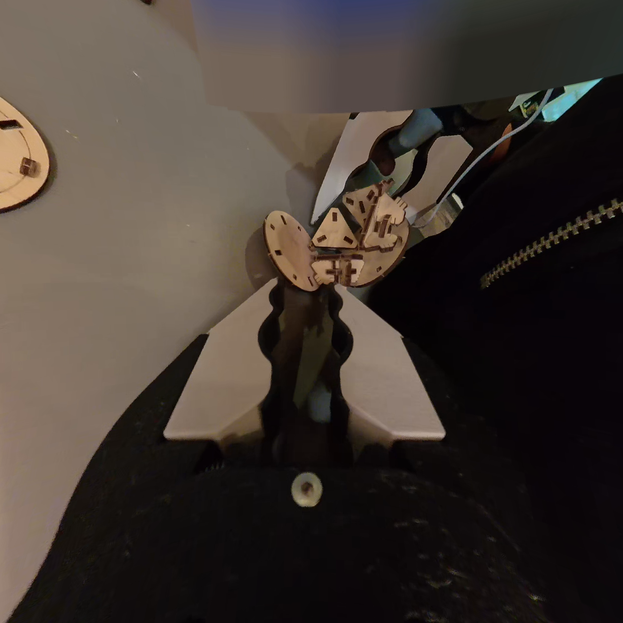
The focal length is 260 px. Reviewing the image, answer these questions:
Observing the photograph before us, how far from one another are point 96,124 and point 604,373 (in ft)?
0.749

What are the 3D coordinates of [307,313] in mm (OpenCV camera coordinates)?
(-3, 2, 168)

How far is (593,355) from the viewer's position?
0.100m

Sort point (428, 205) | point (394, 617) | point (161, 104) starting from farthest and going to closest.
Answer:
point (428, 205) > point (161, 104) > point (394, 617)

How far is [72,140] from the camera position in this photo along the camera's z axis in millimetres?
108

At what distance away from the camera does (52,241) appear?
0.314 ft

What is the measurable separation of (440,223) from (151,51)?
1.115 meters

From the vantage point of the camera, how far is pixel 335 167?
0.165 metres

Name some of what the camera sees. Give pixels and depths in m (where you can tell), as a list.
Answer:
- round wooden disc (286, 252): 0.147 m
- white cable (494, 145)

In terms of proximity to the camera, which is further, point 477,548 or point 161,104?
point 161,104

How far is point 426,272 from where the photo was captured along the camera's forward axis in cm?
21.0

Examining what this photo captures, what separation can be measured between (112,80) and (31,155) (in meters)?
0.060

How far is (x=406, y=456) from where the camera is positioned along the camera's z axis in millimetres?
60

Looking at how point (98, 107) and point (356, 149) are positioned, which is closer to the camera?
point (98, 107)

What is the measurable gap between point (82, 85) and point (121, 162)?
0.036 metres

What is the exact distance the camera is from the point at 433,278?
0.203 meters

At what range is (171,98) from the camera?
14.3 centimetres

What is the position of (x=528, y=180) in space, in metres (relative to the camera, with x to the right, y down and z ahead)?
(0.132, -0.079, 0.159)
